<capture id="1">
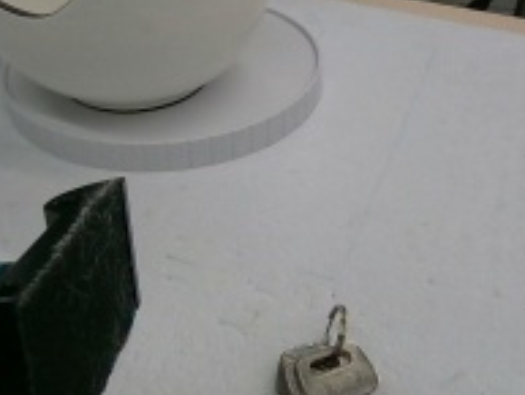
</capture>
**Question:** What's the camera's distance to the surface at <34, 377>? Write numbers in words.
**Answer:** Seventy-four millimetres

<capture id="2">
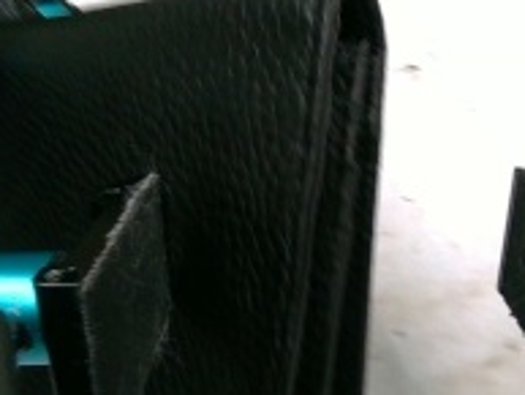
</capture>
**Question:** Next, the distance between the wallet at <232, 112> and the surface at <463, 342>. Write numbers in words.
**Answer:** Ninety-one millimetres

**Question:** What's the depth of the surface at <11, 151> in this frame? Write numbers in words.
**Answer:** One hundred forty-five millimetres

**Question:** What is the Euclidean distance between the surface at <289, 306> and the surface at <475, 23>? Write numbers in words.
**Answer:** Two hundred twenty-four millimetres

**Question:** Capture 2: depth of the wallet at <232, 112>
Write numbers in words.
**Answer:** One hundred seventeen millimetres

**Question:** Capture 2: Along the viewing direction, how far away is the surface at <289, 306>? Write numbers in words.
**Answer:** One hundred nine millimetres

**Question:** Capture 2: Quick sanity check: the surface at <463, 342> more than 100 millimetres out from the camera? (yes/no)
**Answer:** Yes

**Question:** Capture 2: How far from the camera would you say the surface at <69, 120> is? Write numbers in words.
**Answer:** One hundred thirty-three millimetres

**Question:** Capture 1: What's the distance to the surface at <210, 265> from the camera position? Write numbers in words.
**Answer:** Two hundred twenty-six millimetres

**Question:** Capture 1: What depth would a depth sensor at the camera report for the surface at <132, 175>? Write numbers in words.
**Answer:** Two hundred seventy millimetres

